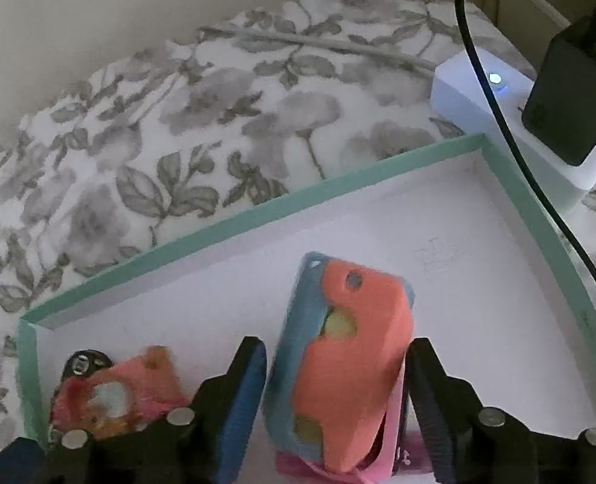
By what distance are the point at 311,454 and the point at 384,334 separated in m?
0.044

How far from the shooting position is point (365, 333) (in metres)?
0.102

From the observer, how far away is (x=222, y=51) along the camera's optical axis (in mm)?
289

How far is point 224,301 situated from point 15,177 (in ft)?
0.946

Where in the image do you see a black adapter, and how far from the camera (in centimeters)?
[581,96], 11.9 centimeters

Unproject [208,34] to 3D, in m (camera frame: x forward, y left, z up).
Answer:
(0.308, 0.089, 0.197)

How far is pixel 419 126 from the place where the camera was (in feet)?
0.701

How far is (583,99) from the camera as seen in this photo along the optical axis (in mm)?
119

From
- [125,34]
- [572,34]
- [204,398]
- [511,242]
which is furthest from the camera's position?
[125,34]

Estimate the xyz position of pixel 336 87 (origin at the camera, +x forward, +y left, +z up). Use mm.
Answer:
(240, -25, 107)

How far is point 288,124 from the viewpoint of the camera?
23.2cm

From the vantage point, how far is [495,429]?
6.4 centimetres

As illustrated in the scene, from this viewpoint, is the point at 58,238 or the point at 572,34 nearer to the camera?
the point at 572,34

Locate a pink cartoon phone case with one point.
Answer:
(126, 395)

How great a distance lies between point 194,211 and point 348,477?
170mm

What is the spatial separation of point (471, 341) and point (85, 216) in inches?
10.15

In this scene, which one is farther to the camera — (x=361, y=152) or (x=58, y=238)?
(x=58, y=238)

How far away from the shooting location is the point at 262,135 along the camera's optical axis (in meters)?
0.232

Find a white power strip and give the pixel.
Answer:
(476, 90)

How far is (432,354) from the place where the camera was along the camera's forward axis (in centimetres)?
9.8
